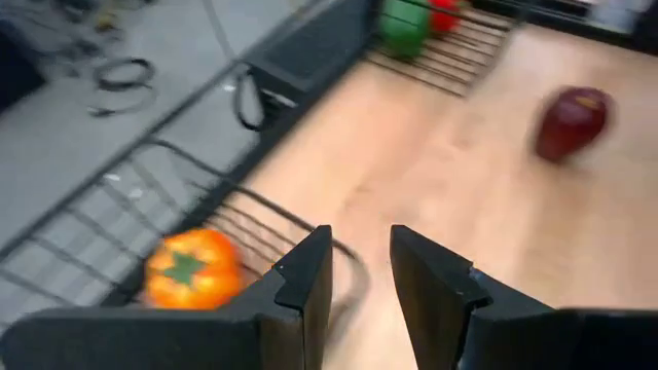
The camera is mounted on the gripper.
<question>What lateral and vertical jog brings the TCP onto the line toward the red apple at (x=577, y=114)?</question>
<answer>Right 24.7 centimetres and up 1.0 centimetres.</answer>
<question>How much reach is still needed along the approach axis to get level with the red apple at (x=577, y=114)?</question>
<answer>Roughly 25.7 centimetres.</answer>
